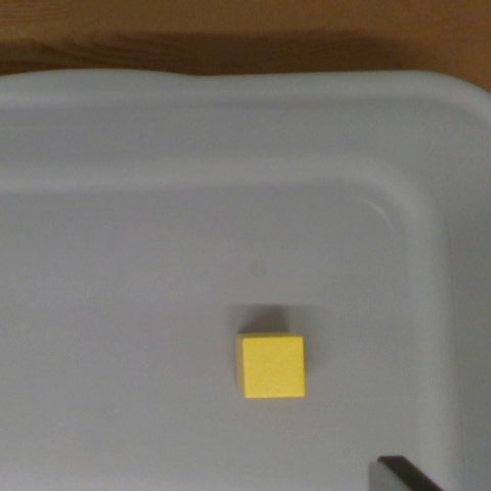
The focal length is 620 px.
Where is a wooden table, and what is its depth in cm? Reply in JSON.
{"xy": [40, 36], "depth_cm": 50.1}
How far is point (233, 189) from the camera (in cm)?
49.6
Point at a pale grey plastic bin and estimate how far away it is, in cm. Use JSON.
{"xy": [142, 134], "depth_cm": 49.0}
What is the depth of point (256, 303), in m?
0.493
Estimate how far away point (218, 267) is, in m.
0.494
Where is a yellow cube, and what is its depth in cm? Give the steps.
Location: (272, 365)
Endpoints: (237, 366), (304, 366)
Span in the image = 304 − 237 = 67 px
Real span ≈ 4.7 cm
Depth = focal length × real span / span in the image = 620 × 4.7 / 67 = 43.5 cm
